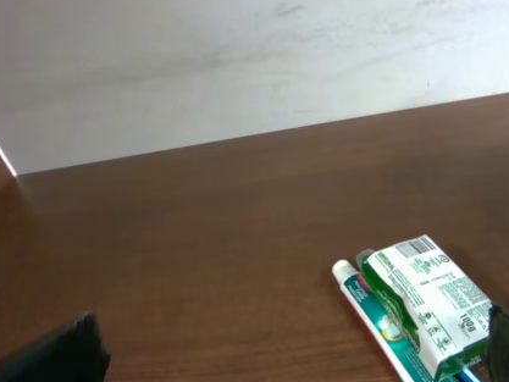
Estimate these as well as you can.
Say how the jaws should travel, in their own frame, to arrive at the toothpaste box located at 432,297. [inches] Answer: Move 3 in right, 4 in down and 5 in forward.
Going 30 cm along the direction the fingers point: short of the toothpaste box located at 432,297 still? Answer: no
